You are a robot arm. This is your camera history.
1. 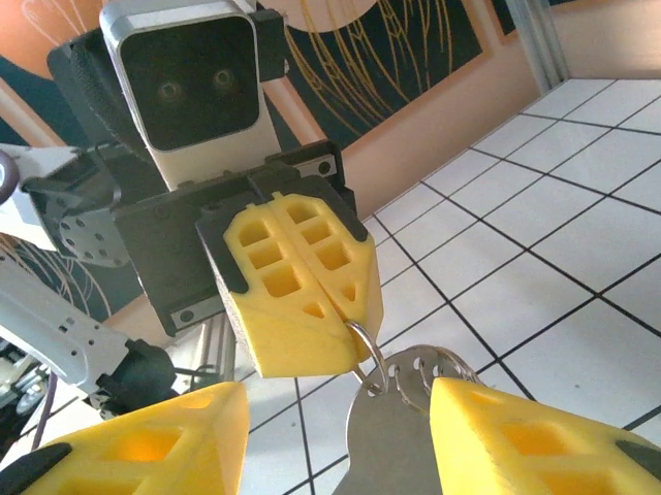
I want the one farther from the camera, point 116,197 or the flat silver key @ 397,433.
point 116,197

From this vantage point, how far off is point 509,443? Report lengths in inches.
2.5

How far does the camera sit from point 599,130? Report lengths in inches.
20.5

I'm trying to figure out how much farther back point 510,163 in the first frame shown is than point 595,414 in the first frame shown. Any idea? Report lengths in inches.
12.1

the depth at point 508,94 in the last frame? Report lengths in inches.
28.8

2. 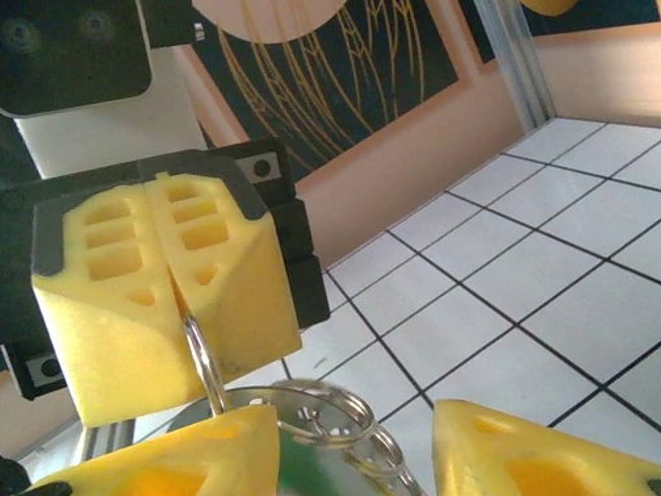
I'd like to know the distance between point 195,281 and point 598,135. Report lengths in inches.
26.0

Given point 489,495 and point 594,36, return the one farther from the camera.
point 594,36

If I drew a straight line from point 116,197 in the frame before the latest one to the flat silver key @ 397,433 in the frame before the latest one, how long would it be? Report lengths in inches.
7.9

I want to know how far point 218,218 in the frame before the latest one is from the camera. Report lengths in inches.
5.6

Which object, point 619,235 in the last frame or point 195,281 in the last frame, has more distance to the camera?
point 619,235 in the last frame

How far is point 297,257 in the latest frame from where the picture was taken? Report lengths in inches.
7.1

